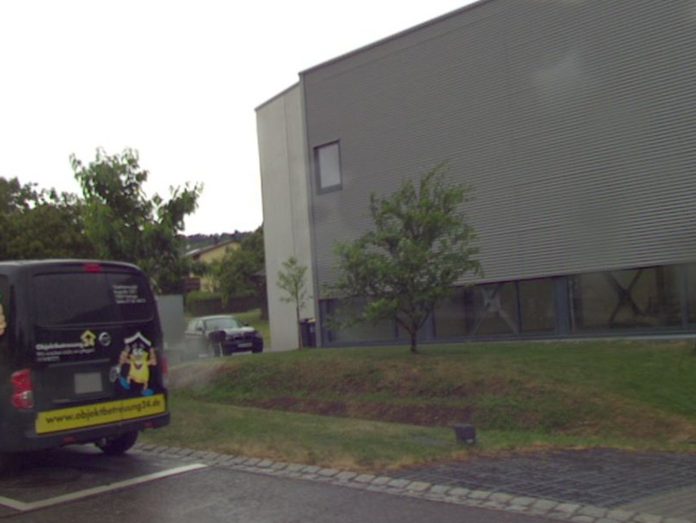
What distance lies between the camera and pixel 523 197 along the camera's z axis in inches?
821

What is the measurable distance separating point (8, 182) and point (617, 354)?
37.3 feet

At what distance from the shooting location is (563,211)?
20.2 m

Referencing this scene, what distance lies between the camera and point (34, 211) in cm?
1319

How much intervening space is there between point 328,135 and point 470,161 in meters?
5.18

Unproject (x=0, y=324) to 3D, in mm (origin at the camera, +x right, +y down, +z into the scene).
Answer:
(-2837, 493, 6849)

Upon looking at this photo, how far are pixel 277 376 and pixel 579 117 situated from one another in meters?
8.71

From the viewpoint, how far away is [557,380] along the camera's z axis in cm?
1460

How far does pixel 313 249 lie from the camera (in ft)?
84.8

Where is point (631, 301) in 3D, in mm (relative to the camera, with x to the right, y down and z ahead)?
(10139, 1438, 32199)

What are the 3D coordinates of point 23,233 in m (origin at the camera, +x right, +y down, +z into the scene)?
(-4.95, -0.41, 12.85)

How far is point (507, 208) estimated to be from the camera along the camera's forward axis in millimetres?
21168

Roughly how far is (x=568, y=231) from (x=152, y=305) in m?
14.0

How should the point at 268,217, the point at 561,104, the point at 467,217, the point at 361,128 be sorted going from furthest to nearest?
the point at 268,217 > the point at 361,128 > the point at 561,104 > the point at 467,217

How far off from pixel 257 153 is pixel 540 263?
553 inches

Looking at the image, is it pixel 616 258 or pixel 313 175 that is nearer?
pixel 616 258

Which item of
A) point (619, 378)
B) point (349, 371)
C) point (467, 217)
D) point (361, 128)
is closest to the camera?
point (619, 378)

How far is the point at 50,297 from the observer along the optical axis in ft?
22.8

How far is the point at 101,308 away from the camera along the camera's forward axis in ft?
24.1

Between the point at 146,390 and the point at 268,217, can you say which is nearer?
the point at 146,390

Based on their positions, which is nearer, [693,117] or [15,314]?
[15,314]

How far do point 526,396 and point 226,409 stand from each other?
564 cm

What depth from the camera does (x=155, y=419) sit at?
7.60 meters
